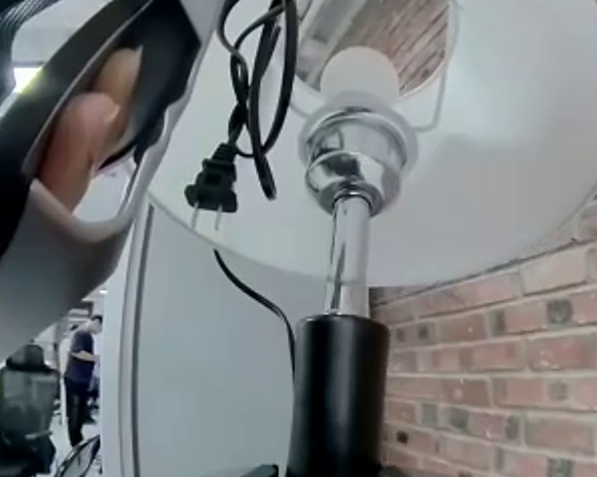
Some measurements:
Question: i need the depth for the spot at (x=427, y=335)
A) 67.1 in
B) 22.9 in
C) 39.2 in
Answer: B

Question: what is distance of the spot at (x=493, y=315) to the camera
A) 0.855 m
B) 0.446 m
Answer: B

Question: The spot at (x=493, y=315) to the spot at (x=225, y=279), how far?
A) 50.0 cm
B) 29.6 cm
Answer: A

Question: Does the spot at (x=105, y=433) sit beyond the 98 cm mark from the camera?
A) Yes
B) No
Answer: B

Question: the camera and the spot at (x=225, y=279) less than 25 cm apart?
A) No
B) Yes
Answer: A

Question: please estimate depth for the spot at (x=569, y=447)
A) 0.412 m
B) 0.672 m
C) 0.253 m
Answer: C

